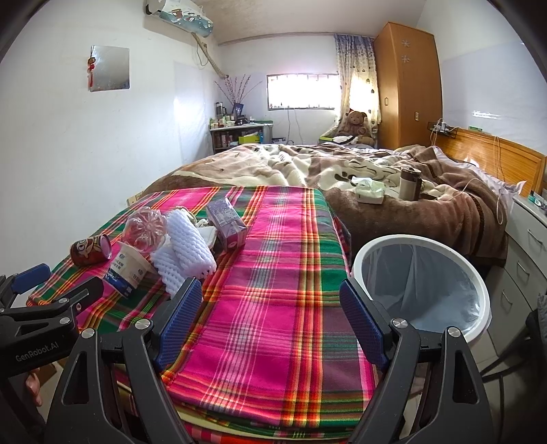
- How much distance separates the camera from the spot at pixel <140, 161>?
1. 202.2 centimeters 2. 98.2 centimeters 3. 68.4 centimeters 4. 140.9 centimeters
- 4. 140.9 centimeters
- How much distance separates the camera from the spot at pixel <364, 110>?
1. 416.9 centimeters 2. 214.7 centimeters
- 2. 214.7 centimeters
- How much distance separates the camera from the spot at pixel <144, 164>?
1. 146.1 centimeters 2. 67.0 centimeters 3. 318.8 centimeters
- 1. 146.1 centimeters
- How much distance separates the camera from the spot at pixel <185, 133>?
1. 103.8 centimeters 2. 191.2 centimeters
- 2. 191.2 centimeters
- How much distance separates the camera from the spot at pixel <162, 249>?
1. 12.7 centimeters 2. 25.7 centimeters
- 2. 25.7 centimeters
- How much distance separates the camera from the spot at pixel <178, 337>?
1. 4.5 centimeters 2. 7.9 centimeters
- 2. 7.9 centimeters
